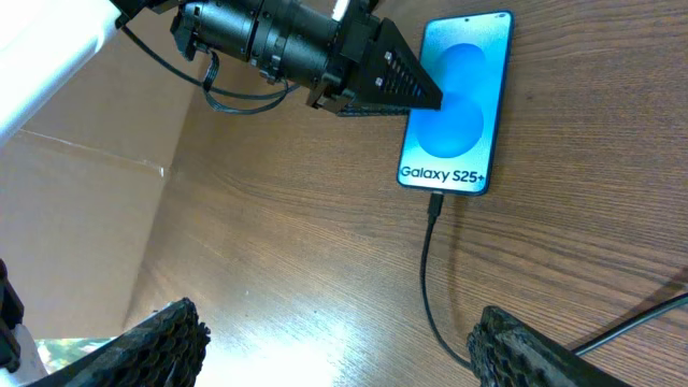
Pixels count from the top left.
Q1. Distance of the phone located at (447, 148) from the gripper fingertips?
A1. Approx. 23.7 cm

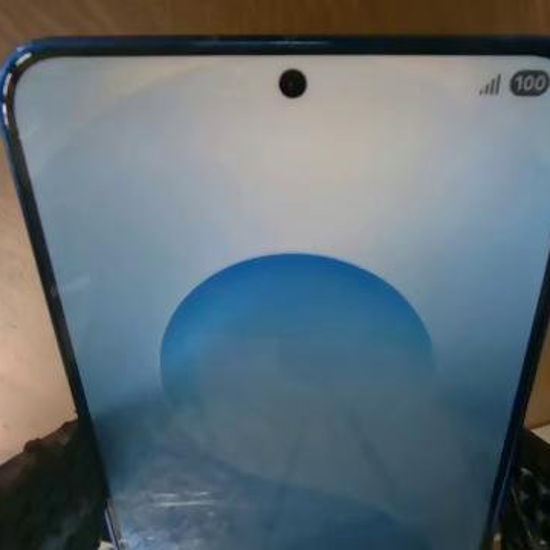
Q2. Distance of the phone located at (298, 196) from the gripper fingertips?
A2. Approx. 5.3 cm

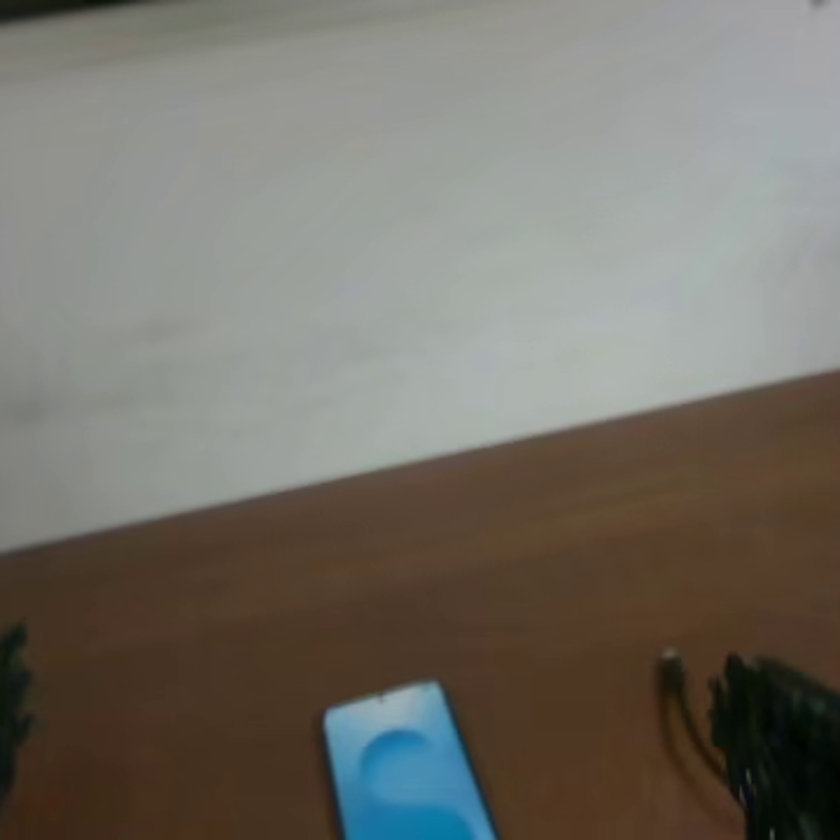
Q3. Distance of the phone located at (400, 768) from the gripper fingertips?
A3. Approx. 35.9 cm

